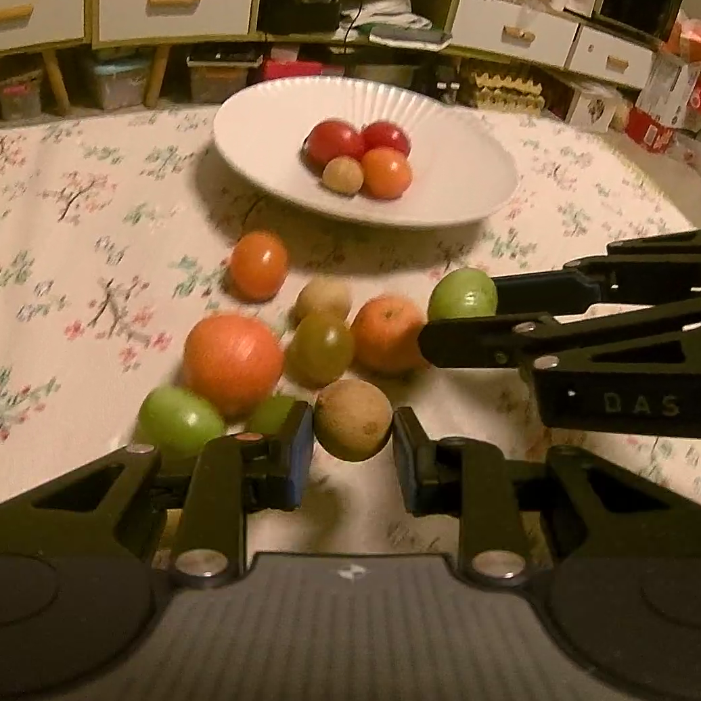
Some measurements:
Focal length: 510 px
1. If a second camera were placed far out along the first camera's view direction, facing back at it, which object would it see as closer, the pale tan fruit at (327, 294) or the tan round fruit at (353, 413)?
the pale tan fruit
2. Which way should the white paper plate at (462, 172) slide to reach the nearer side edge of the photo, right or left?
right
